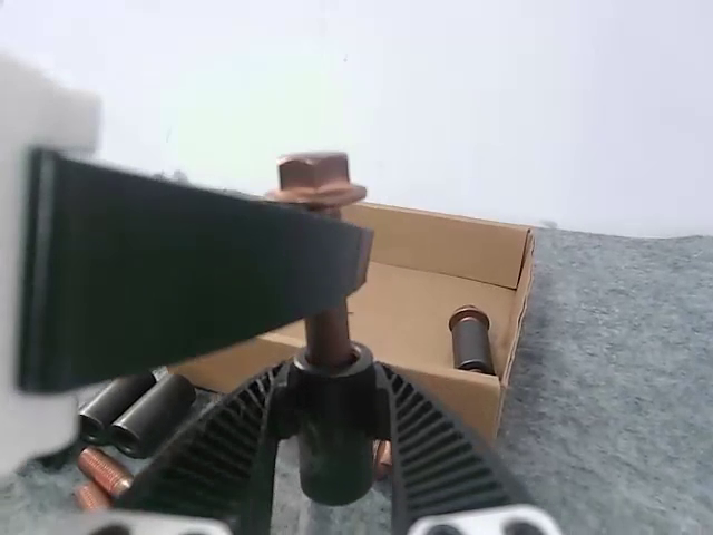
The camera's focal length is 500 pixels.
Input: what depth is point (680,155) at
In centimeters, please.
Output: 39.5 cm
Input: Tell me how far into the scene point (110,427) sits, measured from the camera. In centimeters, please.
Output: 20.8 cm
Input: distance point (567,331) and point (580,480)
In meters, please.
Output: 0.111 m
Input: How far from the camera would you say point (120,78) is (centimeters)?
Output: 49.8 cm
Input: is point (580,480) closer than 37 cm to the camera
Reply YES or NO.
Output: YES
